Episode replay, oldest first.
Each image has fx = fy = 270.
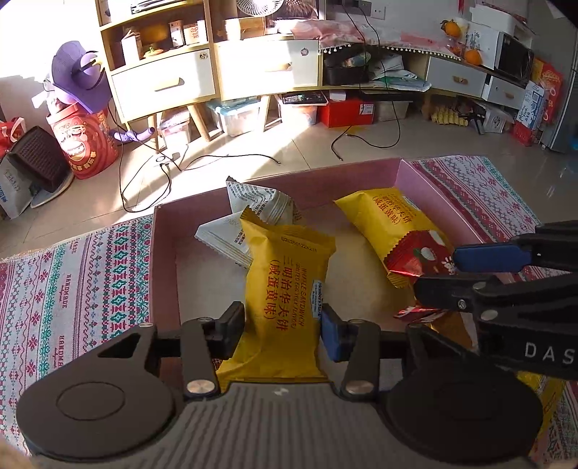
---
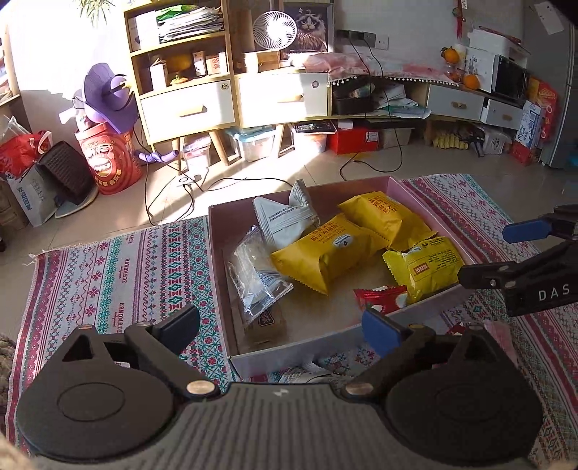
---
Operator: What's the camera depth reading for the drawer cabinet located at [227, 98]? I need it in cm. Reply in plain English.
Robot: About 91.6 cm.
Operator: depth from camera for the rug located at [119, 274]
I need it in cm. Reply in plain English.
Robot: 29.5 cm, roughly.
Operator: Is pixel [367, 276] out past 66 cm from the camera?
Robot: Nope
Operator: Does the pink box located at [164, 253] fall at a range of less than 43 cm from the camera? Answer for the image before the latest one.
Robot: Yep
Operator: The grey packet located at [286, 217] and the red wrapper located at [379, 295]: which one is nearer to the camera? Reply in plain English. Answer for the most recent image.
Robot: Pretty sure it's the red wrapper.
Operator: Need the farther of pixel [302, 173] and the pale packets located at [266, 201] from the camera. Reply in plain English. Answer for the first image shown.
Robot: Pixel [302, 173] is further.
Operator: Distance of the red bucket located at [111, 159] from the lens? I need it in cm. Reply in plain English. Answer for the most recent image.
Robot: The depth is 98.0 cm.
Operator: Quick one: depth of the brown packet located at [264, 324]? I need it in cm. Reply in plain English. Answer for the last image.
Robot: It's about 22.0 cm away.
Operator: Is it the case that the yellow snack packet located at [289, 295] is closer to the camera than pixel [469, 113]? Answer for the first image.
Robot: Yep
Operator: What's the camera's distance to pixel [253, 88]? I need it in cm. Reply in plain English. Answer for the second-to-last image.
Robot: Its depth is about 86.9 cm.
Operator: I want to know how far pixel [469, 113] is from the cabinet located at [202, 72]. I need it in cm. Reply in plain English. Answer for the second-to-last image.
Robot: Approximately 144.3 cm.
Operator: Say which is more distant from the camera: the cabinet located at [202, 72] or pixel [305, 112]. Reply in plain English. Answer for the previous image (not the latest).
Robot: Pixel [305, 112].
